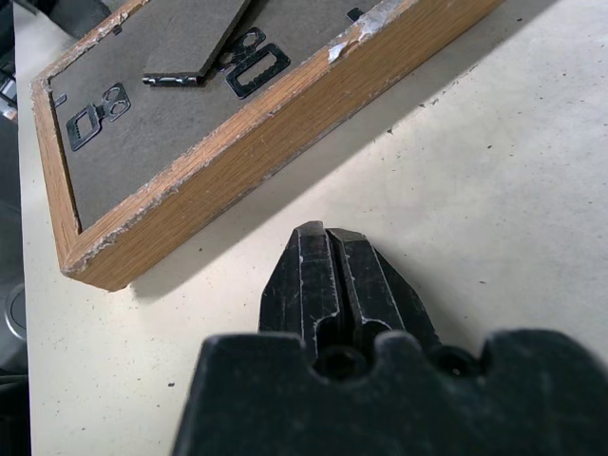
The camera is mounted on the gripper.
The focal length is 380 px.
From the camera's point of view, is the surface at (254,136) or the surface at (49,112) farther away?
The surface at (49,112).
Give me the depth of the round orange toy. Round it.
I don't see any round orange toy in this image.
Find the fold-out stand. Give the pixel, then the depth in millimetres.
(191,37), 140 mm
